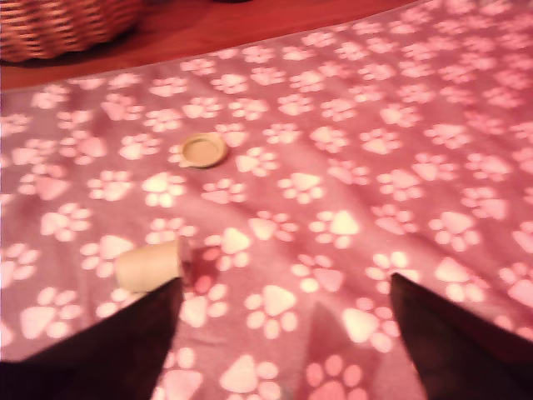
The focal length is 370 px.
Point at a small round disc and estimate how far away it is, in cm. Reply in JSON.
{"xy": [203, 150], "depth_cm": 31.3}
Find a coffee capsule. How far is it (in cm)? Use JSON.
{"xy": [150, 265], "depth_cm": 21.5}
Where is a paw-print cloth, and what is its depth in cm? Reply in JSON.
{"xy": [351, 150], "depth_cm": 32.1}
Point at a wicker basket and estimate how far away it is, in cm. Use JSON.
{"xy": [66, 24], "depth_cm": 36.7}
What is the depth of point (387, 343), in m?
0.214
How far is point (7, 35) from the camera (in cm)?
35.2
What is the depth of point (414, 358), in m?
0.109
